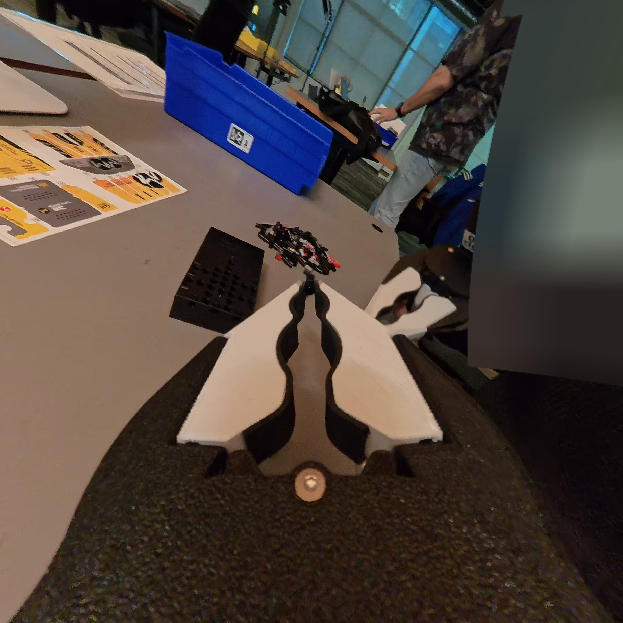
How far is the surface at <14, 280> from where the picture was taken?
Roughly 16.4cm.

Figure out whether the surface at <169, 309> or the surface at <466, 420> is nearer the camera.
The surface at <466, 420>.

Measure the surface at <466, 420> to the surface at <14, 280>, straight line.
Roughly 24.2cm.

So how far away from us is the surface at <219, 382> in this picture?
Roughly 7.8cm.

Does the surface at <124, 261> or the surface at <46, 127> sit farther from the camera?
The surface at <46, 127>.

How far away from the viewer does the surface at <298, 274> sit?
Roughly 33.4cm.

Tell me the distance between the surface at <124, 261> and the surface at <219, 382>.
Roughly 19.3cm.

